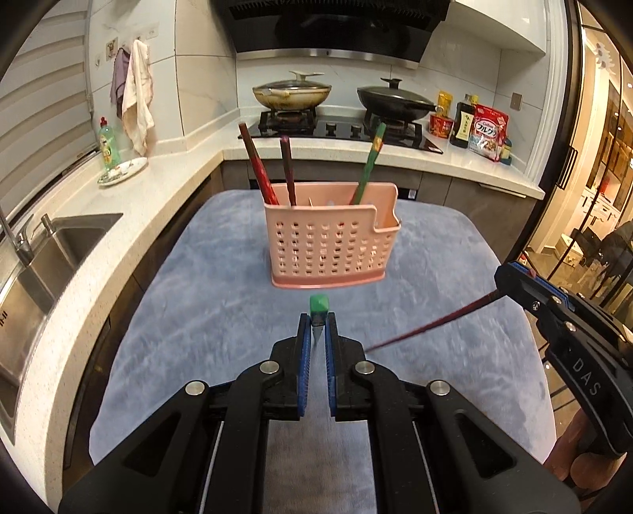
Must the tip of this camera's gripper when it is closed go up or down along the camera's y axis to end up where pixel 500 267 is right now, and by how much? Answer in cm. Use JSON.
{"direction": "up", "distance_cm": 2.8}

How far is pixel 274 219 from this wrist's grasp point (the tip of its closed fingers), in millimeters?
184

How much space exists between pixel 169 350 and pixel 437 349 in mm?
377

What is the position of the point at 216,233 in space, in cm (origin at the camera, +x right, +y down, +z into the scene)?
(-20.3, -4.8, 45.9)

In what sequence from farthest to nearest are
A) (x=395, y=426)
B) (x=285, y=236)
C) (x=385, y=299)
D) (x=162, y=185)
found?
(x=162, y=185)
(x=385, y=299)
(x=285, y=236)
(x=395, y=426)

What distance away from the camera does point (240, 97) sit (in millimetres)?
1045

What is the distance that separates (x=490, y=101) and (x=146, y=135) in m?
1.686

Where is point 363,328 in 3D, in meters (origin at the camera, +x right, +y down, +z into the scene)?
(0.064, 0.100, 0.326)

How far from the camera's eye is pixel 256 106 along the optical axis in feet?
3.555

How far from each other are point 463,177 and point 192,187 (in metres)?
0.851

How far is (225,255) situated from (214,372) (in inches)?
8.45

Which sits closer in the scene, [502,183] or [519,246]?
[502,183]

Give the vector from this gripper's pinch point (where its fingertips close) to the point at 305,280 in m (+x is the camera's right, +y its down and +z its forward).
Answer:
(-0.017, 0.000, 0.235)

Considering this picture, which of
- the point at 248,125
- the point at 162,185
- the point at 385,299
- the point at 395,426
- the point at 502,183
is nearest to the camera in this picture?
the point at 395,426

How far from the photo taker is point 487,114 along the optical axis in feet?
2.521

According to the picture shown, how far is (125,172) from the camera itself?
0.578 m

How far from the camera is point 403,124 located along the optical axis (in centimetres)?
87.9

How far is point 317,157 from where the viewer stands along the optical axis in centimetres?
71.2

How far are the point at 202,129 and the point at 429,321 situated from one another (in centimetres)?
93.5

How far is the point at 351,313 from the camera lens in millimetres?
344

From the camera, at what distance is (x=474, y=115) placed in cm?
80.6

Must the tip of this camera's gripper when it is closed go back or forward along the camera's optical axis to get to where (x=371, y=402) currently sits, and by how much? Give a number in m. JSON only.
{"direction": "back", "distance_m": 0.066}

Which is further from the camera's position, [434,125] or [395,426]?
[434,125]

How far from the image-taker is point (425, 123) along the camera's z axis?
1.068m

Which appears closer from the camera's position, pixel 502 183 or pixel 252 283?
pixel 252 283

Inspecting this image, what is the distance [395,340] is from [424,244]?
0.783 feet

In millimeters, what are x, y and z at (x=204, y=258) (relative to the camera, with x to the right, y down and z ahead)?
(-203, 3, 406)
